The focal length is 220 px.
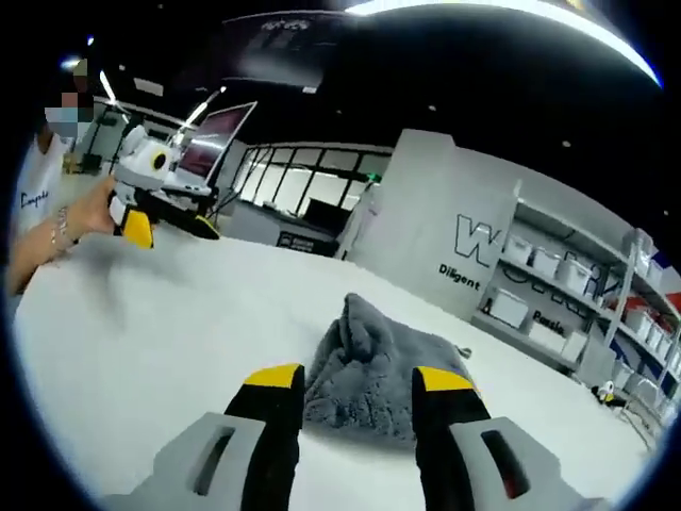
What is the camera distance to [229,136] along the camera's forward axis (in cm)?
40.5

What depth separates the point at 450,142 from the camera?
248.5cm

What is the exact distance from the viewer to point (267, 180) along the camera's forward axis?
5.297m

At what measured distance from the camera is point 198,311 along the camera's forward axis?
0.228 meters

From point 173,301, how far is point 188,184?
0.305 meters

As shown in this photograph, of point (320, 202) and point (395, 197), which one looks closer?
point (395, 197)

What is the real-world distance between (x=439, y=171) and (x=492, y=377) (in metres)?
2.731

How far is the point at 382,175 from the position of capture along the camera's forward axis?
12.226 ft

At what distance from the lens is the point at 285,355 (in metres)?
0.239

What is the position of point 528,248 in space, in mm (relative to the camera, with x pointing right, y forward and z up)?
(1643, 1658, 156)

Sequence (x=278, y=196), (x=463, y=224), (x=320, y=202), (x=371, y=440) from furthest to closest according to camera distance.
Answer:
1. (x=278, y=196)
2. (x=320, y=202)
3. (x=463, y=224)
4. (x=371, y=440)

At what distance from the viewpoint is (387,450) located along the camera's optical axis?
0.144 m

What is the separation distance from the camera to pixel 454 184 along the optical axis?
8.189 ft

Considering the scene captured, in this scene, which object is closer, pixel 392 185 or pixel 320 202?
pixel 392 185

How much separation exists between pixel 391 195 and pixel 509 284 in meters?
1.835

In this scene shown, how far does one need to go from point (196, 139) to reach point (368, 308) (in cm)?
73.4

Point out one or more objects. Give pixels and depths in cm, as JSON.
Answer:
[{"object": "towel", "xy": [383, 342], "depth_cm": 21.2}, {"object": "monitor", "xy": [218, 133], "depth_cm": 43.6}]

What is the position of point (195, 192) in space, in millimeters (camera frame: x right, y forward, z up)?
(-350, 389, 161)
